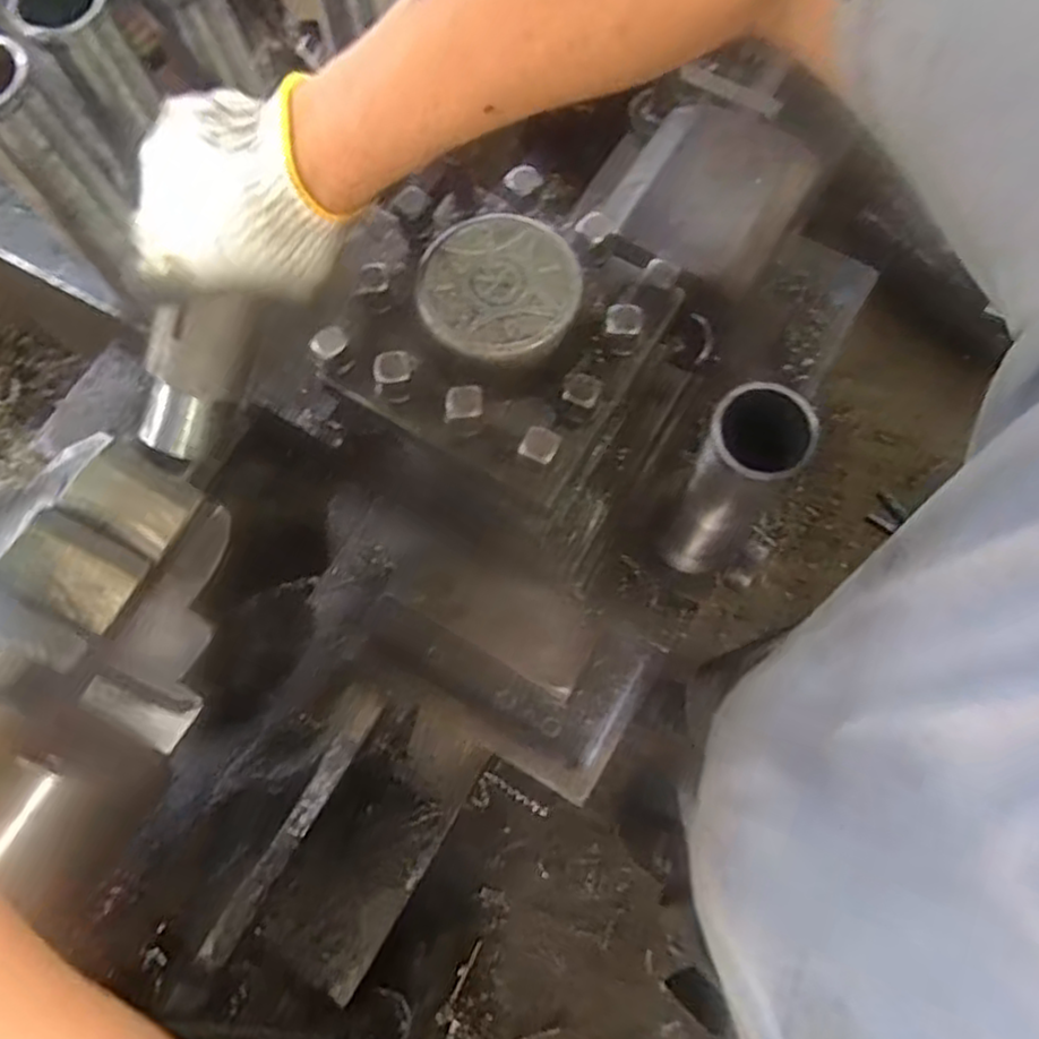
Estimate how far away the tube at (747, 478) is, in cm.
48.1
